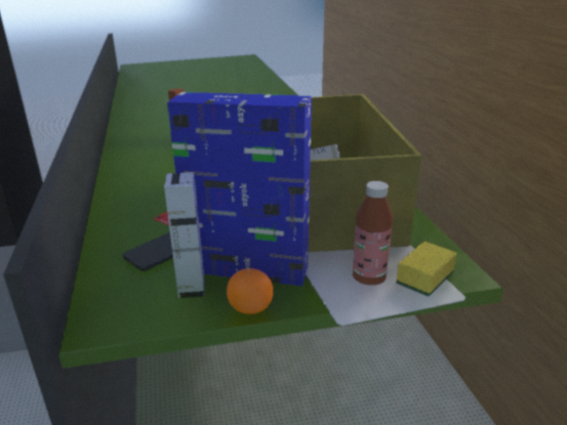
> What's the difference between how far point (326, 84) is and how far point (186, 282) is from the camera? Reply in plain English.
About 1853 mm further away.
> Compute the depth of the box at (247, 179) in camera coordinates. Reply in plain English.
737 mm.
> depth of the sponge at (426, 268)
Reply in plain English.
It's roughly 780 mm from the lens.
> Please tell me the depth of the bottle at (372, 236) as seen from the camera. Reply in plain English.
That's 767 mm.
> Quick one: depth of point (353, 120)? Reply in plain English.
The camera is 1186 mm from point (353, 120).
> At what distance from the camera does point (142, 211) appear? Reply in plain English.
Its depth is about 1039 mm.
